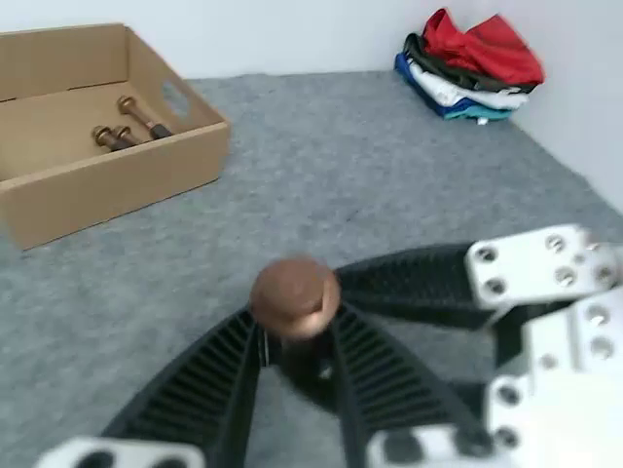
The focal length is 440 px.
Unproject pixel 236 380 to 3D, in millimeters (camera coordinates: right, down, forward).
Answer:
(-16, 31, 95)

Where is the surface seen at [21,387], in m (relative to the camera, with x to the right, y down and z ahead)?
(-0.179, 0.095, 0.274)

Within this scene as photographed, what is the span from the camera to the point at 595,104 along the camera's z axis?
0.617 m

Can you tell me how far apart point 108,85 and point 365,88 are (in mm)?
355

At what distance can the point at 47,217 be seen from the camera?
32.6 centimetres

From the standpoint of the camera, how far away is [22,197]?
0.979 feet

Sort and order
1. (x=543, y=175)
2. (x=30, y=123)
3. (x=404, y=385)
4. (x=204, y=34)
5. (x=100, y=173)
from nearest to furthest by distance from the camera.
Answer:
(x=404, y=385), (x=100, y=173), (x=30, y=123), (x=204, y=34), (x=543, y=175)

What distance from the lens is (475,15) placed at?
728 millimetres

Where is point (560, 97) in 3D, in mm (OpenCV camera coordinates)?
(373, -204, 656)

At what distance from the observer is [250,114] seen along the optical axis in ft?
1.735

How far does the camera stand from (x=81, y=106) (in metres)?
0.451

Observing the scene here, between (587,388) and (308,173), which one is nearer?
(587,388)

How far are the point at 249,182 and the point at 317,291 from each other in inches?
13.93

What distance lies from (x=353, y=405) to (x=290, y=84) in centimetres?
57.1

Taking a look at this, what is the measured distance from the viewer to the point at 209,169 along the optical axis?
416 mm

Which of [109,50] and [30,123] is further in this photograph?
[109,50]

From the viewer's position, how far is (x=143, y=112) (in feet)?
1.545

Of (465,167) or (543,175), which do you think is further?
(543,175)

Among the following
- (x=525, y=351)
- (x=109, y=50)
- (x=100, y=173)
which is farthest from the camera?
(x=109, y=50)

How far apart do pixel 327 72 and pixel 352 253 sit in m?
0.347

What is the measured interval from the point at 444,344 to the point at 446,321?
270mm

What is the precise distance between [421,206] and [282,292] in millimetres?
424

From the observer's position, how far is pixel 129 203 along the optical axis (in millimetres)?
376
